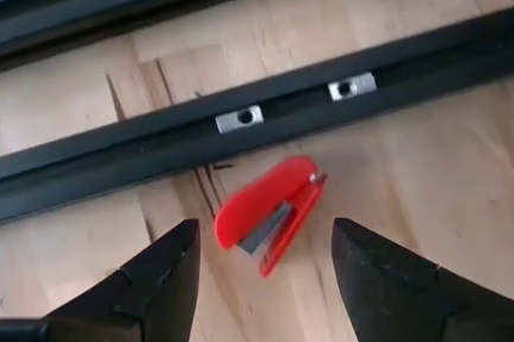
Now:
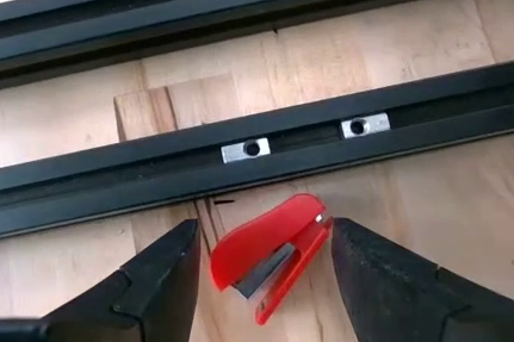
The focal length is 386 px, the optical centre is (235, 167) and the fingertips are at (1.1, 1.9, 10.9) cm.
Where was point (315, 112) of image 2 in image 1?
[303, 77]
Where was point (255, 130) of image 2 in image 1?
[247, 99]
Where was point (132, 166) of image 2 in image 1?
[133, 142]
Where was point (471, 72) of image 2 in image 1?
[454, 26]
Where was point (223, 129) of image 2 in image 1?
[216, 101]
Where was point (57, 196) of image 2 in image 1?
[65, 175]
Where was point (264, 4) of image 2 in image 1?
out of view
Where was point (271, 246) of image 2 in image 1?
[269, 208]
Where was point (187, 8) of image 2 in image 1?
out of view
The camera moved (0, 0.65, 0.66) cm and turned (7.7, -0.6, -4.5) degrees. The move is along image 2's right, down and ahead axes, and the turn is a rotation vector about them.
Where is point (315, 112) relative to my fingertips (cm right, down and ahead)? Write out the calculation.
Same point in image 1: (303, 77)
Lens distortion: small
Corrected for the turn = (303, 77) rotated by (-7.7, 0.6, 4.5) degrees = (310, 136)
Disparity in y = 136 - 112 = 24 px
Pixels from centre = 136 - 167 = -31 px
Depth = (focal length · move down - pixels from centre · move ahead) / disparity = (386 · 0.65 - (-31) · 0.66) / 24 = (250.9 - (-20.46)) / 24 = 271.36 / 24 = 11.3 cm
Right of the camera = (x - centre x) · depth / focal length = (315 - 235) · 11.3 / 386 = 2.3 cm
Down from the camera = (y - centre y) · depth / focal length = (112 - 167) · 11.3 / 386 = -1.6 cm
Offset = (right, down, depth) - fingertips = (2.3, -1.6, 11.3) - (1.1, 1.9, 10.9) = (1.2, -3.5, 0.4) cm
Between the fingers? no
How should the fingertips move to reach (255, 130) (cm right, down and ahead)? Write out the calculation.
Same point in image 1: (247, 99)
Lens distortion: small
Corrected for the turn = (247, 99) rotated by (-7.7, 0.6, 4.5) degrees = (254, 153)
Disparity in y = 153 - 130 = 23 px
Pixels from centre = 153 - 167 = -14 px
Depth = (focal length · move down - pixels from centre · move ahead) / disparity = (386 · 0.65 - (-14) · 0.66) / 23 = (250.9 - (-9.24)) / 23 = 260.14 / 23 = 11.3 cm
Right of the camera = (x - centre x) · depth / focal length = (255 - 235) · 11.3 / 386 = 0.6 cm
Down from the camera = (y - centre y) · depth / focal length = (130 - 167) · 11.3 / 386 = -1.1 cm
Offset = (right, down, depth) - fingertips = (0.6, -1.1, 11.3) - (1.1, 1.9, 10.9) = (-0.5, -3.0, 0.4) cm
Between the fingers? no
